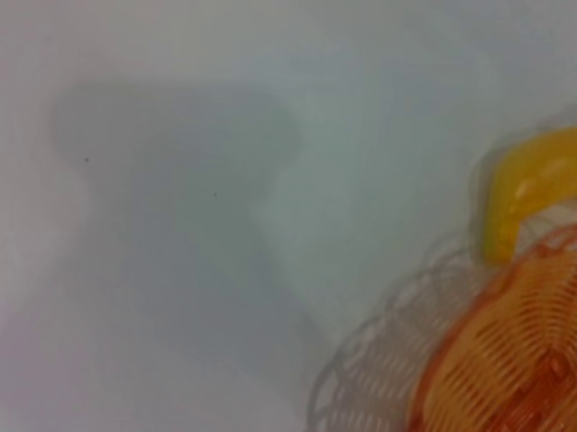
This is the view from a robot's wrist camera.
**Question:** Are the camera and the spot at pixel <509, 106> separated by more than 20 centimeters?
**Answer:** yes

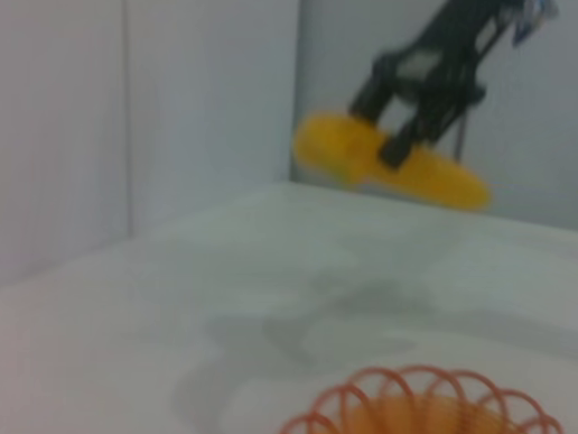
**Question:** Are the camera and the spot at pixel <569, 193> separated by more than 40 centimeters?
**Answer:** yes

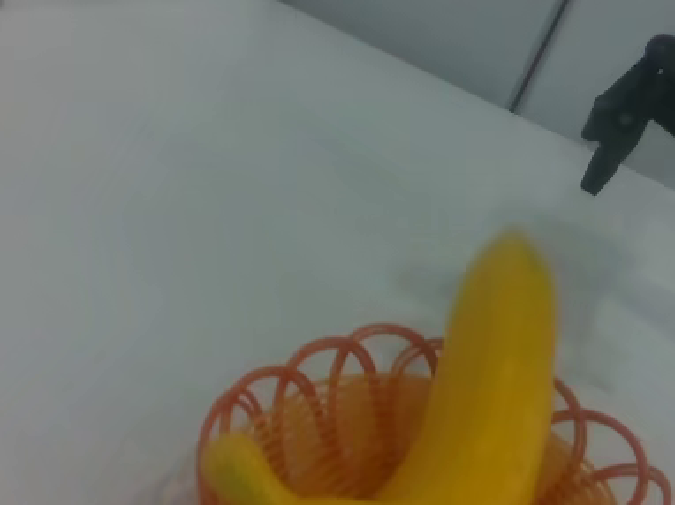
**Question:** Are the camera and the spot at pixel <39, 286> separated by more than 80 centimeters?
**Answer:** no

